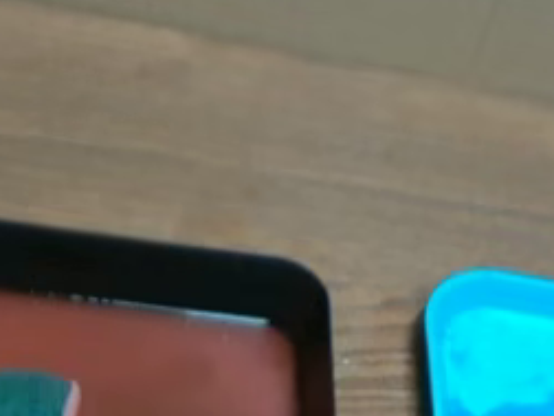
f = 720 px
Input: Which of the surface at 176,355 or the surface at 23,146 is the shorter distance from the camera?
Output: the surface at 176,355
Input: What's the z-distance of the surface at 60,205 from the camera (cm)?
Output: about 39.0cm
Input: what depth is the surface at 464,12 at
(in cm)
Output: about 55.7cm
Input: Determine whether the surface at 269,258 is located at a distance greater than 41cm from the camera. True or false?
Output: false
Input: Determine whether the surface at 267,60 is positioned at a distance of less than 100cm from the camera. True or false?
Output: true
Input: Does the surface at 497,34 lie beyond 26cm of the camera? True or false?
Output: true
